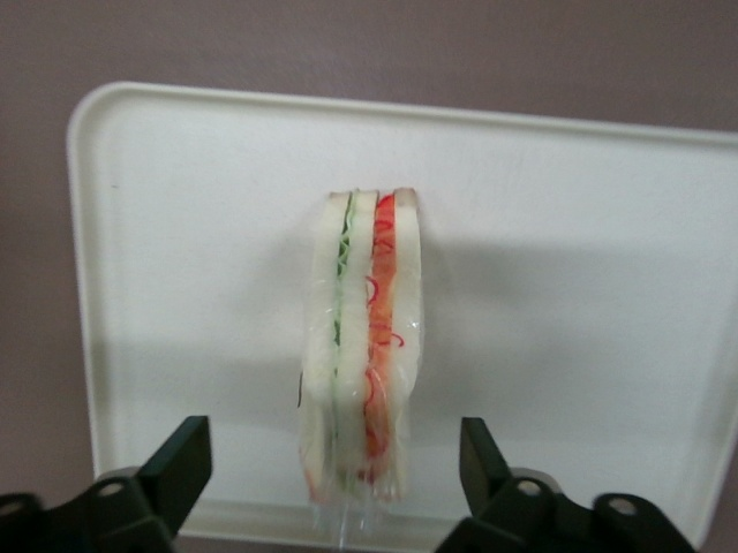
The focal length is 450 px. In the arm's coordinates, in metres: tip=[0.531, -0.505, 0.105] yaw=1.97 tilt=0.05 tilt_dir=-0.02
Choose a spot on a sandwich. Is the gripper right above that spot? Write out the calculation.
Sandwich: at (358, 346)
Where the gripper would land: (340, 416)
Gap right in the picture ~ 0.007 m
Gap up in the picture ~ 0.024 m
Picture right, in the arm's axes = (cos(yaw), sin(yaw)) = (cos(1.97), sin(1.97)) = (-0.389, 0.921)
Picture up, in the arm's axes = (-sin(yaw), cos(yaw)) = (-0.921, -0.389)
Move = gap right * picture right + gap up * picture up = 0.007 * (-0.389, 0.921) + 0.024 * (-0.921, -0.389) = (-0.025, -0.003) m
New position = tip + move = (0.531, -0.505) + (-0.025, -0.003) = (0.506, -0.508) m
Distance to move = sqrt((-0.025)**2 + (-0.003)**2) = 0.025 m
Lined up (within 0.02 m)? 0.025 >= 0.02, so no
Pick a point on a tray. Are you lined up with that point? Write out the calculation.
Tray: at (554, 230)
Where the gripper would land: (340, 416)
Gap right in the picture ~ 0.110 m
Gap up in the picture ~ 0.061 m
Picture right, in the arm's axes = (cos(yaw), sin(yaw)) = (cos(1.97), sin(1.97)) = (-0.389, 0.921)
Picture up, in the arm's axes = (-sin(yaw), cos(yaw)) = (-0.921, -0.389)
Move = gap right * picture right + gap up * picture up = 0.110 * (-0.389, 0.921) + 0.061 * (-0.921, -0.389) = (-0.099, 0.078) m
New position = tip + move = (0.531, -0.505) + (-0.099, 0.078) = (0.432, -0.427) m
Distance to move = sqrt((-0.099)**2 + 0.078**2) = 0.126 m
Lined up (within 0.02 m)? 0.126 >= 0.02, so no
